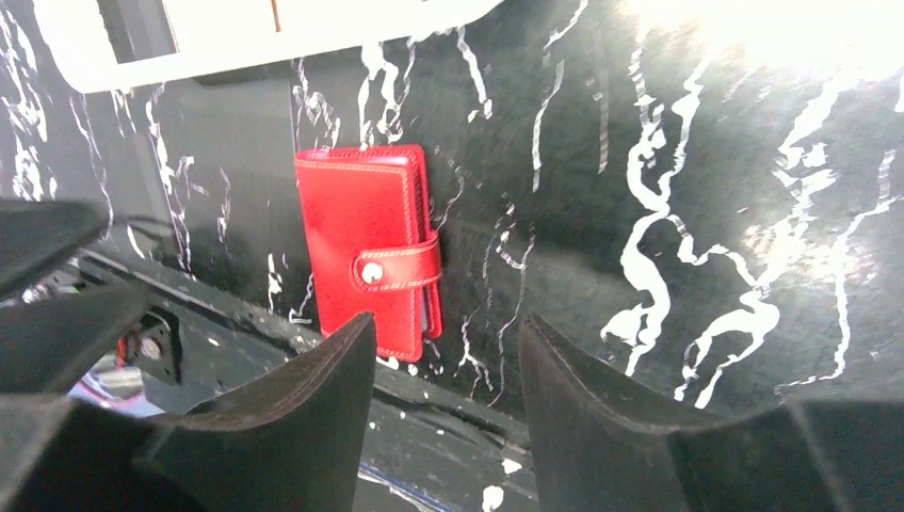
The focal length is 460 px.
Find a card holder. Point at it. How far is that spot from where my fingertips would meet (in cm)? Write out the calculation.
Where the fingertips would meet: pixel (447, 320), depth ≈ 14.9 cm
Card holder: pixel (362, 187), depth ≈ 22.6 cm
Forward = object depth - fingertip depth = 22.6 - 14.9 = 7.7 cm
Right of the fingertips ≈ -4.2 cm
Down from the fingertips ≈ -5.5 cm
Total distance = √(forward² + right² + down²) = √(7.7² + (-4.2)² + (-5.5)²) = 10.4 cm
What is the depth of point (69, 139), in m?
0.347
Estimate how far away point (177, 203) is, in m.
0.319
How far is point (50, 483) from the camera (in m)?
0.036
